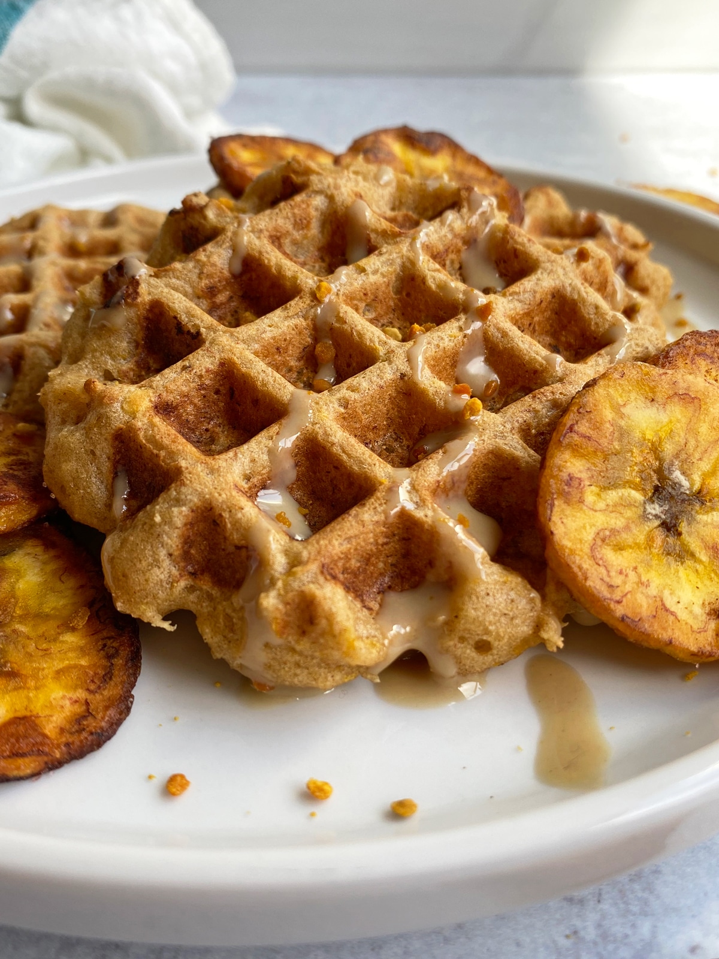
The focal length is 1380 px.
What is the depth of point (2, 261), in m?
0.28
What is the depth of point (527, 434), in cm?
21.5
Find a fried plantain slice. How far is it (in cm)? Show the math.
Location: (434, 163)
Opposite edges: (359, 138), (520, 196)
Size in pixels = sqrt((520 - 359)^2 + (196 - 138)^2) = 171 px
Real size ≈ 3.5 cm
Distance = focal length * real size / size in pixels = 1380 * 3.5 / 171 = 28.2 cm
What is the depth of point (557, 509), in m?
0.20
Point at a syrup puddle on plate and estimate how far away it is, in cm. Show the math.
Location: (565, 726)
Opposite edges: (547, 653), (582, 789)
Size in pixels = sqrt((582 - 547)^2 + (789 - 653)^2) = 140 px
Real size ≈ 2.0 cm
Distance = focal length * real size / size in pixels = 1380 * 2.0 / 140 = 19.7 cm
